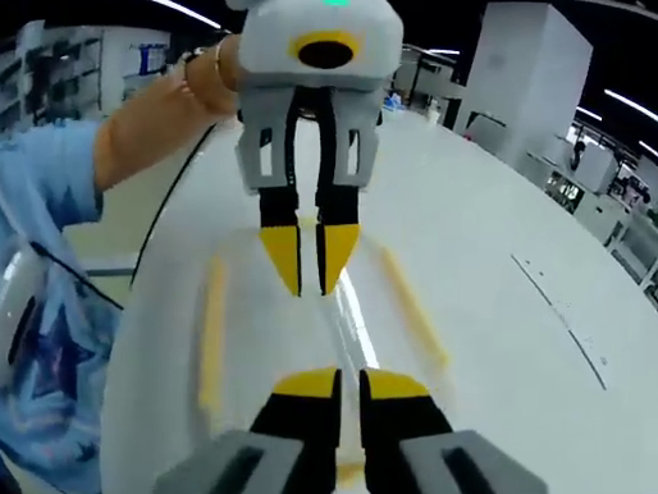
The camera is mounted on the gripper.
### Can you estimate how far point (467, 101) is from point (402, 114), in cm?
214.6 centimeters.

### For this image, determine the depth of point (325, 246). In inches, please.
6.3 inches.

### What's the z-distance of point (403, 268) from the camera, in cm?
33.3 centimeters.

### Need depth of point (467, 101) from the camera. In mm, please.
2801 millimeters.

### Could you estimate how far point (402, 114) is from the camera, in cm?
150.0 centimeters.

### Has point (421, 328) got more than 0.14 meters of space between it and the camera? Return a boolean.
True

